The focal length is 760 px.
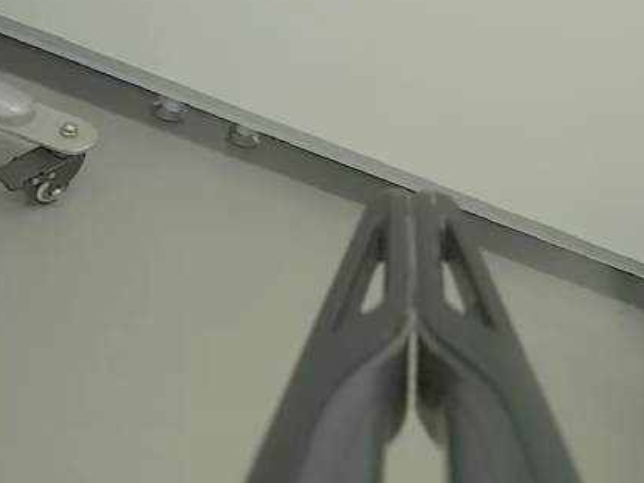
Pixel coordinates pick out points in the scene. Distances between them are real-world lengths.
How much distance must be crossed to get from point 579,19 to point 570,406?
1.276 feet

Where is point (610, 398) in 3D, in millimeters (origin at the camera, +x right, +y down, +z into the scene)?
(309, 168, 802)

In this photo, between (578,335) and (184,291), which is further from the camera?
(578,335)

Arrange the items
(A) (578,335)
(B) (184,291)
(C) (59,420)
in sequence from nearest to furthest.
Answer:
(C) (59,420), (B) (184,291), (A) (578,335)

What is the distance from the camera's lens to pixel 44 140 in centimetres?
67.9

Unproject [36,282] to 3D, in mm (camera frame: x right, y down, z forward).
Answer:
(-237, 33, 663)

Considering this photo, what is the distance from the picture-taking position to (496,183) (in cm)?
81.2

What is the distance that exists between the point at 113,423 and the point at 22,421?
0.210ft

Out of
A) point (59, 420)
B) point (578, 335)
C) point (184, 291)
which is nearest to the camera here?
point (59, 420)

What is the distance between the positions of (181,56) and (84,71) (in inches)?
6.77

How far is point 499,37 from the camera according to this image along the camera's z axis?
2.285 ft

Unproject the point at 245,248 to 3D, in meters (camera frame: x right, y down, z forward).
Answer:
(-0.074, 0.006, 0.770)

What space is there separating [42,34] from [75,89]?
0.090 m

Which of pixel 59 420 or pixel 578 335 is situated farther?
pixel 578 335

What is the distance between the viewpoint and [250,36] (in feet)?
2.389

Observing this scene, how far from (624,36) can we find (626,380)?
0.383 meters

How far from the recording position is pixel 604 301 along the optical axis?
91.8cm

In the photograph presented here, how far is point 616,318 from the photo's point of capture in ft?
2.953

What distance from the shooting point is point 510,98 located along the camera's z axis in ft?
2.427

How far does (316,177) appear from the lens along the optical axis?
2.891 feet

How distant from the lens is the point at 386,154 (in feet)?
2.638

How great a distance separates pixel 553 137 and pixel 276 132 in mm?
289

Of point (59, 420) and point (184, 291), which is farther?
point (184, 291)
